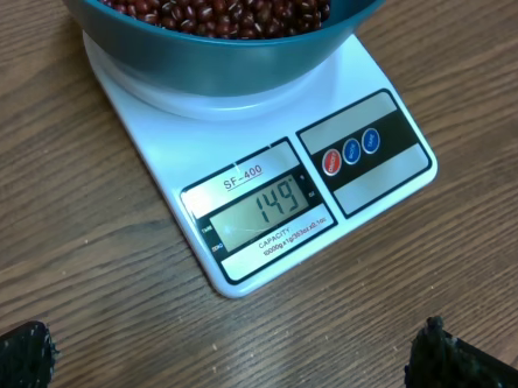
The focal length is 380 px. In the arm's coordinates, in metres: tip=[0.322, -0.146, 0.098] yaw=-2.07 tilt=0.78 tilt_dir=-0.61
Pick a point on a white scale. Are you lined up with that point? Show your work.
White scale: pixel (155, 139)
Going straight down, the gripper lands at: (213, 339)
Gap right in the image ≈ -0.035 m
Gap up in the image ≈ 0.100 m
Image right, in the arm's axes = (cos(yaw), sin(yaw)) = (cos(-2.07), sin(-2.07)) = (-0.479, -0.878)
Image up, in the arm's axes = (-sin(yaw), cos(yaw)) = (0.878, -0.479)
Move = gap right × image right + gap up × image up = -0.035 × (-0.479, -0.878) + 0.100 × (0.878, -0.479) = (0.105, -0.017) m
Target = tip + move = (0.322, -0.146) + (0.105, -0.017) = (0.427, -0.163) m
Length of the move = √(0.105² + (-0.017)²) = 0.106 m
Lined up (within 0.02 m)? 0.106 ≥ 0.02, so no
